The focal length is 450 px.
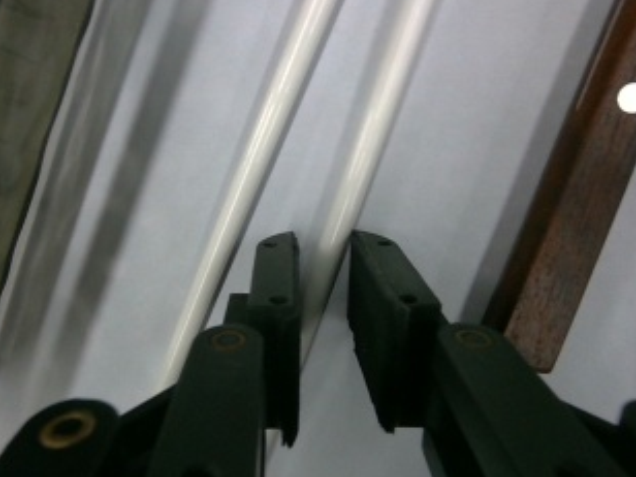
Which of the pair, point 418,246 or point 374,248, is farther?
point 418,246

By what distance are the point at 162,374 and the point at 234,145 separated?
0.202 ft

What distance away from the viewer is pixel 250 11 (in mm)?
101

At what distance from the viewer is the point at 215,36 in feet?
0.333

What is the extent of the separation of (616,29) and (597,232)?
41 millimetres

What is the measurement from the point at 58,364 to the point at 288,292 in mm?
78

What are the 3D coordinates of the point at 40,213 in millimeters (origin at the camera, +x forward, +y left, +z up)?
(108, 70, 6)

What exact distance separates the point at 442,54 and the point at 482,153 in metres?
0.024

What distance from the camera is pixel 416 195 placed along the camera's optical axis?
10.6 centimetres

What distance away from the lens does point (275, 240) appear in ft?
0.342

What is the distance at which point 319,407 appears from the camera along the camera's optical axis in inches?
4.49

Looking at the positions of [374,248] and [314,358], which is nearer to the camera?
[374,248]

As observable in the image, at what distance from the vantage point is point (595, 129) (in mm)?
96

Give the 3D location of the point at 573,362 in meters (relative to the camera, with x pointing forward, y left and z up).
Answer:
(0.111, -0.061, -0.030)

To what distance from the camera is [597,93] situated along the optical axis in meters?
0.096

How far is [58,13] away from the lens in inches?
3.44

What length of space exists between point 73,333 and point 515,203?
11.4 centimetres

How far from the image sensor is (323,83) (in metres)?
0.103

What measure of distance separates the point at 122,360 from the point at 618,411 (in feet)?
0.406

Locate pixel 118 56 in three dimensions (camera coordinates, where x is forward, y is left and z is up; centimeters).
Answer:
(10.2, 4.7, 4.3)

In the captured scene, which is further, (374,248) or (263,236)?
(263,236)
